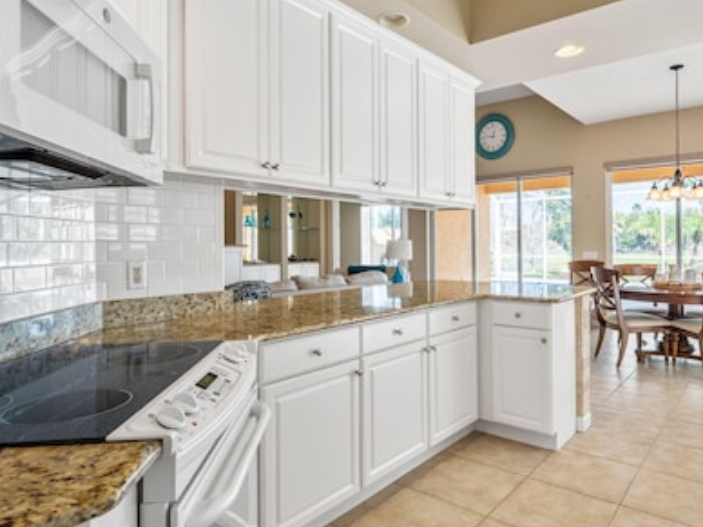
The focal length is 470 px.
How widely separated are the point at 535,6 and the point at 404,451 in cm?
236

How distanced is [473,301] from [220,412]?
183 centimetres

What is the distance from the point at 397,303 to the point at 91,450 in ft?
5.35

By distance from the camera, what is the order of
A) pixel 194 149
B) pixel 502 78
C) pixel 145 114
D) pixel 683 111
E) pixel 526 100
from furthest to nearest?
pixel 526 100 → pixel 683 111 → pixel 502 78 → pixel 194 149 → pixel 145 114

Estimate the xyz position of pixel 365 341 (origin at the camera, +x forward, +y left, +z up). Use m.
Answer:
(1.96, -0.07, -0.32)

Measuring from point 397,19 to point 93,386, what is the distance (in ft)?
7.26

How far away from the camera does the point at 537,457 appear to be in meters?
2.42

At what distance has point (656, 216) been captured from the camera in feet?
17.8

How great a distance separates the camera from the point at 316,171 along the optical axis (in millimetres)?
2269

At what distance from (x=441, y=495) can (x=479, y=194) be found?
539cm

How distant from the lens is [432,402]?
2318 mm

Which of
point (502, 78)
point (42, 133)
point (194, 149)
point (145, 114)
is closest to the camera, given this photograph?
point (42, 133)

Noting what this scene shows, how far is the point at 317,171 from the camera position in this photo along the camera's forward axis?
228 centimetres

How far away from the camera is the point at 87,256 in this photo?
1805mm

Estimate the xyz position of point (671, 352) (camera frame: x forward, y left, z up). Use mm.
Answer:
(3912, -2876, -790)

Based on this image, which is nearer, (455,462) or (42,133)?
(42,133)

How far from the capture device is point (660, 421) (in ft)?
9.15

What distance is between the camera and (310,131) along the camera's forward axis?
88.0 inches

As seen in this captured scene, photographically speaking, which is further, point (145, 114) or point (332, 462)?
point (332, 462)

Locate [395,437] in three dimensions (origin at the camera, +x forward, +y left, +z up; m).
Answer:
(2.13, -0.22, -0.77)

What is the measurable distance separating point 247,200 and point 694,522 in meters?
3.55

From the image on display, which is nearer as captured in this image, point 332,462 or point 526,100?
point 332,462

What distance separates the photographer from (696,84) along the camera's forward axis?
168 inches
